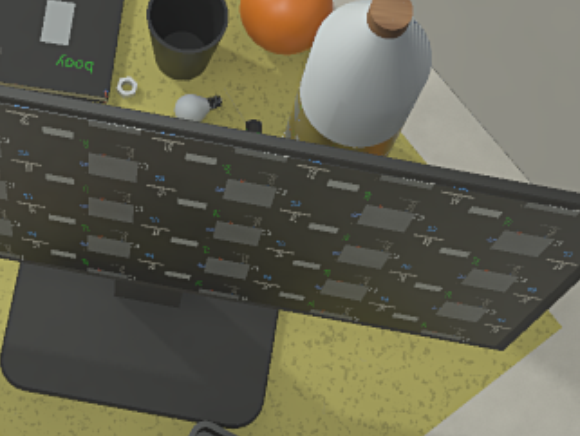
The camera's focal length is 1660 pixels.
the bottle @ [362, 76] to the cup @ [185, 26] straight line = 0.31m
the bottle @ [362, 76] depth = 1.18m
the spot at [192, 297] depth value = 1.38m
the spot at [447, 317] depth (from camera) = 1.24m
